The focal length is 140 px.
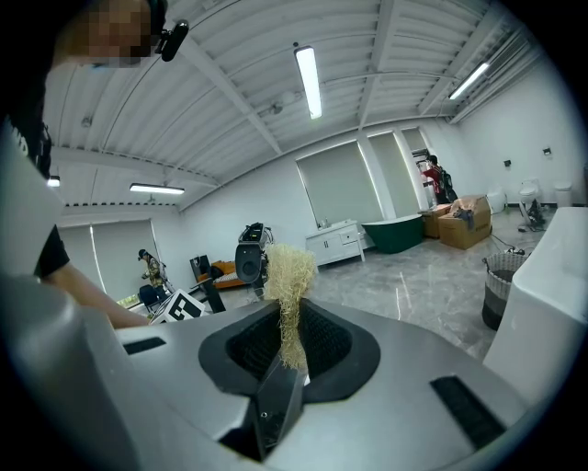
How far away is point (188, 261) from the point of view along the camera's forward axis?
381.4cm

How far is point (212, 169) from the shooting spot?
2.88 m

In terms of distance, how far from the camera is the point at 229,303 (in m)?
2.35

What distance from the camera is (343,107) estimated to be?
2021mm

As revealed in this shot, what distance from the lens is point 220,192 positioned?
141.48 inches

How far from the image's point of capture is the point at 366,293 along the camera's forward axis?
4.933 ft

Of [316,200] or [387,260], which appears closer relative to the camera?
[387,260]

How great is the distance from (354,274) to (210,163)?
3610 millimetres

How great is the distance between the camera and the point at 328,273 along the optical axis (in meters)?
2.50

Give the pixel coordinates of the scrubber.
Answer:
(288, 275)

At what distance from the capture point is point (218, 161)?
104.63 inches

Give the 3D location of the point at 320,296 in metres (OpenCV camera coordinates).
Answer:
(0.369, 0.887, 1.811)

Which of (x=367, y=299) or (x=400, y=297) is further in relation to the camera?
(x=367, y=299)

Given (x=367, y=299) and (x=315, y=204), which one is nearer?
(x=367, y=299)

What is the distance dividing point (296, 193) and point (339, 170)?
114.6 cm

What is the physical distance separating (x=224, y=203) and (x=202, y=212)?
0.90 m

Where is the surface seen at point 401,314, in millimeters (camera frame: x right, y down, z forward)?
(988, 742, 969)

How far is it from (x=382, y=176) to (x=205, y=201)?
477.3 cm
